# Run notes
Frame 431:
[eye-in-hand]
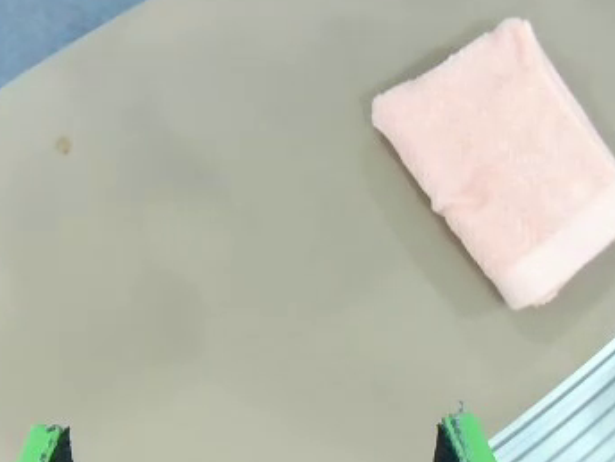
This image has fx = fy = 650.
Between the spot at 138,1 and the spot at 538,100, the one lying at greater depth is the spot at 138,1.
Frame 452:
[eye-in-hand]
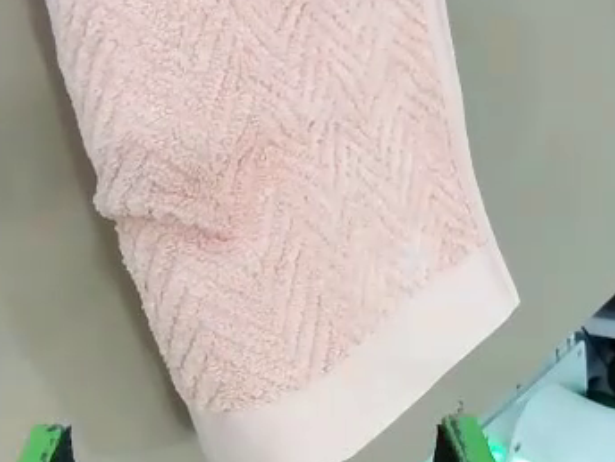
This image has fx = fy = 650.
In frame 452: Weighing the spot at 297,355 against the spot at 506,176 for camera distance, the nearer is the spot at 297,355.
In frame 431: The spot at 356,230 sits 656 mm from the camera.
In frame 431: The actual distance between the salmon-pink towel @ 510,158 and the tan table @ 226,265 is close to 301 mm.
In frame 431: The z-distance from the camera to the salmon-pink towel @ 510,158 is 621 mm.
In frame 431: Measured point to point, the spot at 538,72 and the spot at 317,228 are 287 mm apart.
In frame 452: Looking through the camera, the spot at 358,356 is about 268 mm away.
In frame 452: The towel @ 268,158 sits 243 mm from the camera.
